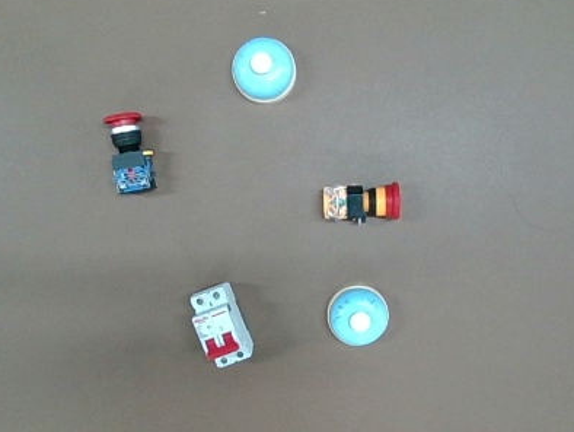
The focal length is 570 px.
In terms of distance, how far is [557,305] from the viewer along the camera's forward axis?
579 mm

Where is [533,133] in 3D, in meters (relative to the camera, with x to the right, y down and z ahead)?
(0.255, -0.085, 0.576)

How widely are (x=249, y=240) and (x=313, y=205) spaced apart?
0.077 metres

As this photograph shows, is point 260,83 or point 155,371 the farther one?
point 155,371

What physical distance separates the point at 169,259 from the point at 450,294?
300mm

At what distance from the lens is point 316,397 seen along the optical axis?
1.956 feet

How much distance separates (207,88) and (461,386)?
0.412m

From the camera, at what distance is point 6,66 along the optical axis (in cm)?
60.3

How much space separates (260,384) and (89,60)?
0.381 m

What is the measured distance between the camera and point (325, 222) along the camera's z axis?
1.938 ft

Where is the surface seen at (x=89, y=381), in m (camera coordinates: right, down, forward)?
(-0.214, 0.180, 0.609)

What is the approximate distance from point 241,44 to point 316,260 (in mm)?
233

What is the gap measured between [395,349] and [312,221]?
163 millimetres

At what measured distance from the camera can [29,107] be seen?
0.603 meters

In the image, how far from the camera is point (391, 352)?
59.1 cm

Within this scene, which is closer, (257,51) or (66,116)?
(257,51)

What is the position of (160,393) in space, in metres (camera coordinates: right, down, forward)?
(-0.137, 0.192, 0.605)

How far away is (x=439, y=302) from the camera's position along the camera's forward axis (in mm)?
586

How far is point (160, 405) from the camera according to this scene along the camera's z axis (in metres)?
0.606

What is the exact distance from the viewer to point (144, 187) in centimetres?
57.2
